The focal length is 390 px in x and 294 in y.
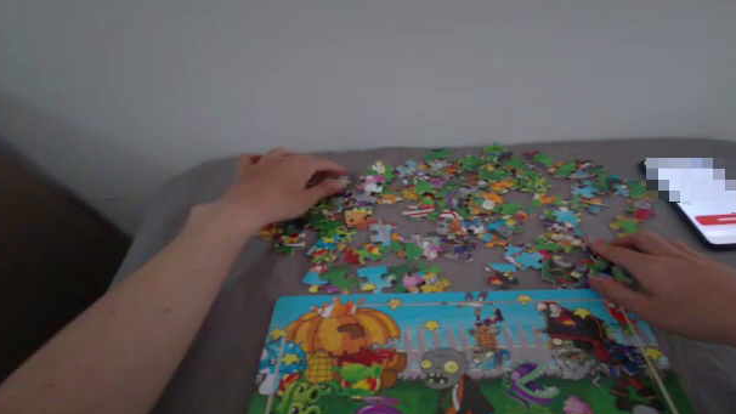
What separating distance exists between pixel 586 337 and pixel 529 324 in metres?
0.043

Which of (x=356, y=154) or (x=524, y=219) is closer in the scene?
(x=524, y=219)

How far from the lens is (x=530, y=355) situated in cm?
26.5

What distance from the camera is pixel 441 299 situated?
313mm

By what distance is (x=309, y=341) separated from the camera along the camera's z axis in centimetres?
29.4

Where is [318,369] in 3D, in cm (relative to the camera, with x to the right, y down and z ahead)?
(-3.6, 15.9, 27.5)

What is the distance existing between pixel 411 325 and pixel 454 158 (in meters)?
0.265

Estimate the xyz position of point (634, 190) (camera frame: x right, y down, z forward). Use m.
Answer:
(0.285, -0.024, 0.393)

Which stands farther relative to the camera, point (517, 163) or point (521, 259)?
point (517, 163)

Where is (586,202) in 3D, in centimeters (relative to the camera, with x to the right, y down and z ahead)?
(22.8, -0.6, 38.6)

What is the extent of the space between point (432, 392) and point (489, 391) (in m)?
0.040

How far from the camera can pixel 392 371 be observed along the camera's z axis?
267 mm

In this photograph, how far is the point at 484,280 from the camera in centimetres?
32.4

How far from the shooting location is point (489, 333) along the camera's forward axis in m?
0.284

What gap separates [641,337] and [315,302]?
0.848ft

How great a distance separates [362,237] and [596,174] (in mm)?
280

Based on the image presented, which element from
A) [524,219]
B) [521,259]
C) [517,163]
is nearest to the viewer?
[521,259]

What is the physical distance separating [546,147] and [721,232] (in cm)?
21.5

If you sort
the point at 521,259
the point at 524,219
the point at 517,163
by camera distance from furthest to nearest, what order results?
the point at 517,163, the point at 524,219, the point at 521,259

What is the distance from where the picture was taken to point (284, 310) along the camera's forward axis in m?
0.318

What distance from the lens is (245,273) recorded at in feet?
1.162

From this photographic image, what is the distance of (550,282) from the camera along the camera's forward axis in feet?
1.036
